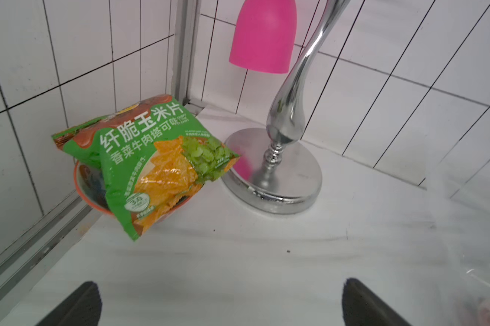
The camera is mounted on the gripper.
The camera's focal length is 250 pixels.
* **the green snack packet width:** 0.106 m
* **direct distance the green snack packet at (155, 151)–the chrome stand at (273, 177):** 0.168 m
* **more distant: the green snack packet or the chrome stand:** the chrome stand
